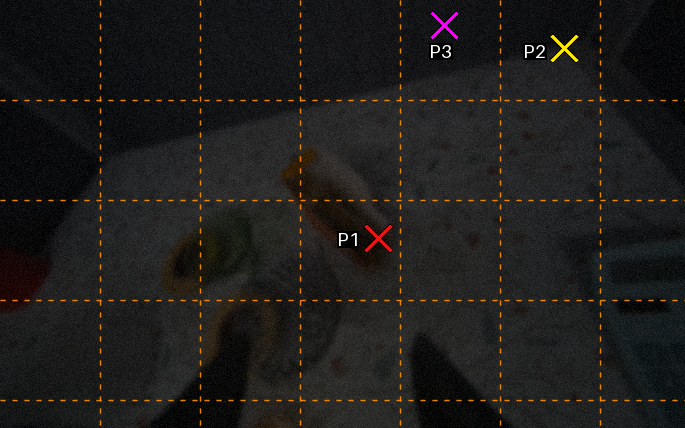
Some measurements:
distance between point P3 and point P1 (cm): 39.5
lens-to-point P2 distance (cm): 40.1
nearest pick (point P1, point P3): point P1
